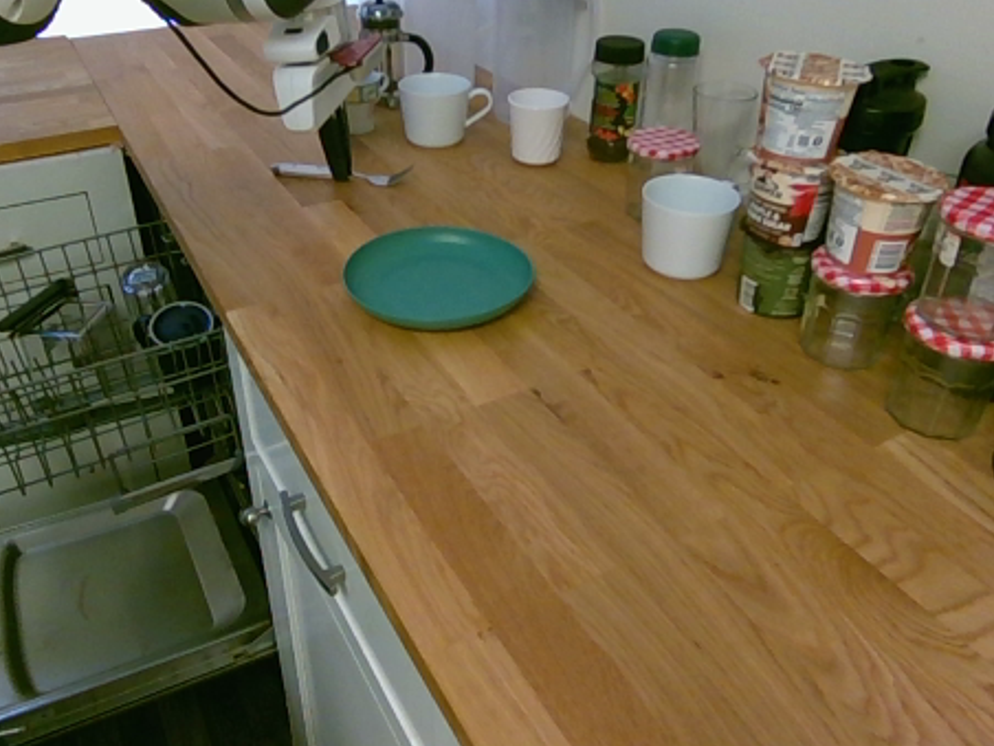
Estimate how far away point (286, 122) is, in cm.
98.3
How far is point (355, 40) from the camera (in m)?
1.089
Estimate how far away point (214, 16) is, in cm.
90.9
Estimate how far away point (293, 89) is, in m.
0.961
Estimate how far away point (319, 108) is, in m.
0.997
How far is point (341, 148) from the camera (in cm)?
108.2
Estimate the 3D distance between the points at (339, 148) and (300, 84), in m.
0.136
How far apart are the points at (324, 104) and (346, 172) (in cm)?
12.0
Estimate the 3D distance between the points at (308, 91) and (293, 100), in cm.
2.2
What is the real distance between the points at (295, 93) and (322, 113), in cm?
4.8
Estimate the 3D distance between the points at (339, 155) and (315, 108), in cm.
11.1
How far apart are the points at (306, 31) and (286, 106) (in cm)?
8.6
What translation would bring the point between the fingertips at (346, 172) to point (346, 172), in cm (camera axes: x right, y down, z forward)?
0.2, 0.2, -1.3
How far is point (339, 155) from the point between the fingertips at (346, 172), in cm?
3.6
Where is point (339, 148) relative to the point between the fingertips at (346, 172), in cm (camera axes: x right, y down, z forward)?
-0.3, -2.4, -3.9
